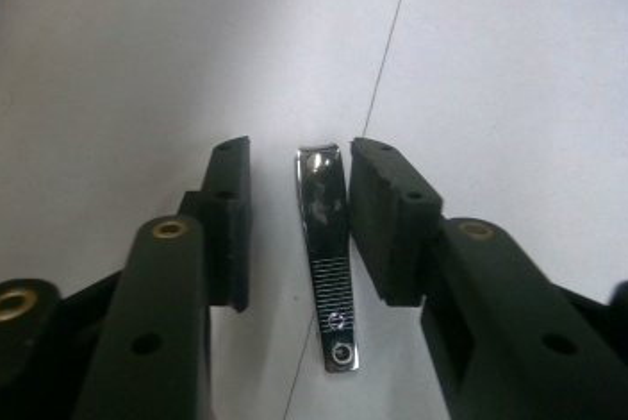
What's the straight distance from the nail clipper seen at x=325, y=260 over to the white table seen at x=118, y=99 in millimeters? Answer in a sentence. The Euclidean distance from the nail clipper to the white table measures 76 mm.
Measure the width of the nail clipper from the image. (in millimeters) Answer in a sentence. The width across the nail clipper works out to 10 mm.
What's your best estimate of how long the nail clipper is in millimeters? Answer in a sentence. The physical length of the nail clipper comes to roughly 56 mm.
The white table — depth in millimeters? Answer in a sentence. The depth of the white table is 114 mm.
